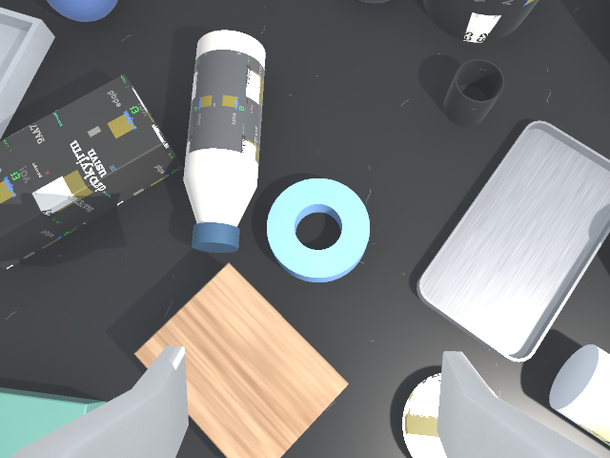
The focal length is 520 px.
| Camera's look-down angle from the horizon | 75 degrees |
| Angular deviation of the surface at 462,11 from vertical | 4 degrees |
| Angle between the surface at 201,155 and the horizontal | 21 degrees |
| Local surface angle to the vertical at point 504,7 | 4 degrees |
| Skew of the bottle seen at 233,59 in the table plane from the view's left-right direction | 88 degrees |
